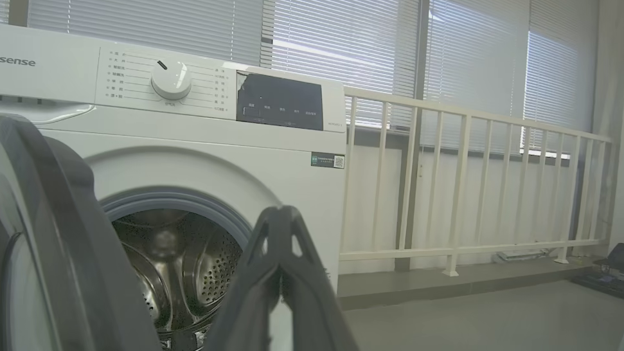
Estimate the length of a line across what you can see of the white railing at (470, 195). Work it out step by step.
Actual span ~ 71.3 cm
Edges: (463, 255), (482, 112)
Span in pixels = sqrt((482 - 463)**2 + (255 - 112)**2) = 144 px
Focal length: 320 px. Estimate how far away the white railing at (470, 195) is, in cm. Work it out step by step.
Depth = focal length * actual span / span in pixels = 320 * 71.3 / 144 = 158.4 cm
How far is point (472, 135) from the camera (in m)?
1.590
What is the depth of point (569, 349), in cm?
112.8
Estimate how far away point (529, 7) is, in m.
1.888
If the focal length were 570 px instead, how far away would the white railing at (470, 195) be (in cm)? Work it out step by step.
Depth = focal length * actual span / span in pixels = 570 * 71.3 / 144 = 282.2 cm
